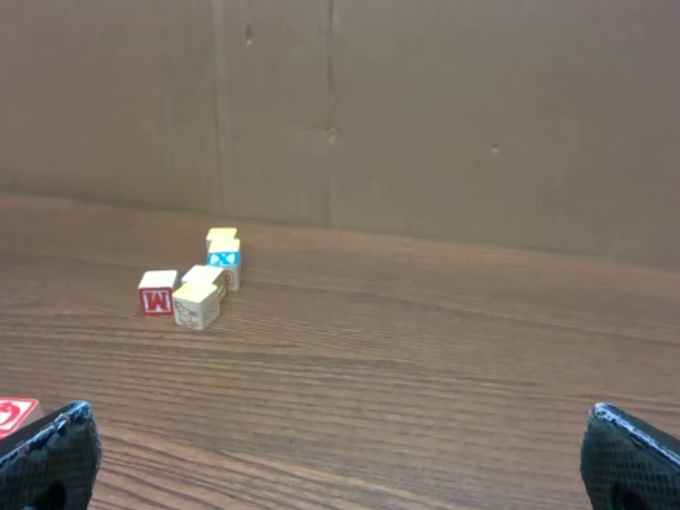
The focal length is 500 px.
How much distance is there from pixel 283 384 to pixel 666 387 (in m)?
0.294

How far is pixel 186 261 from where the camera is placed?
1.843ft

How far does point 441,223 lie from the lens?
2.036 feet

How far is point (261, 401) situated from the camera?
0.365 m

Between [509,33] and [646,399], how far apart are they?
37.0 cm

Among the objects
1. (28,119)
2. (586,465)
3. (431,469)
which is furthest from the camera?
(28,119)

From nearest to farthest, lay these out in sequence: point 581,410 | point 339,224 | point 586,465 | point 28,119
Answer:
point 586,465 → point 581,410 → point 339,224 → point 28,119

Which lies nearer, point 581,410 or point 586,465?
point 586,465

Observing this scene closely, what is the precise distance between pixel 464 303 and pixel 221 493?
28.9cm

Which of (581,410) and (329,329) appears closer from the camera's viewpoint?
(581,410)

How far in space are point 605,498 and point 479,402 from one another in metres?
0.292

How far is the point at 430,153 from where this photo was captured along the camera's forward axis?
0.588 metres

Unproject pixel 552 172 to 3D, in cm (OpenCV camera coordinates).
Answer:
(24.0, -9.3, 56.5)

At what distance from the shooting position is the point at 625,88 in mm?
512

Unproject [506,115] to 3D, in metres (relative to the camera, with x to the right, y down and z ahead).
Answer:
(0.183, -0.154, 0.550)

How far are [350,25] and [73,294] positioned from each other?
406 millimetres

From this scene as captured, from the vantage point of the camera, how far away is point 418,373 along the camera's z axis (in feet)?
1.300

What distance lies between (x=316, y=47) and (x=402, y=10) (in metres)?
0.104

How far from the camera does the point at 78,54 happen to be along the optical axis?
0.644 meters

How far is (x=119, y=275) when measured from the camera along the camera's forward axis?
529 millimetres

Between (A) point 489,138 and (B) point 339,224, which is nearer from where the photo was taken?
(A) point 489,138

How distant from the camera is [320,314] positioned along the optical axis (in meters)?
0.470

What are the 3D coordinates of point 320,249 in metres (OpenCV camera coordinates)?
(-0.023, -0.007, 0.597)
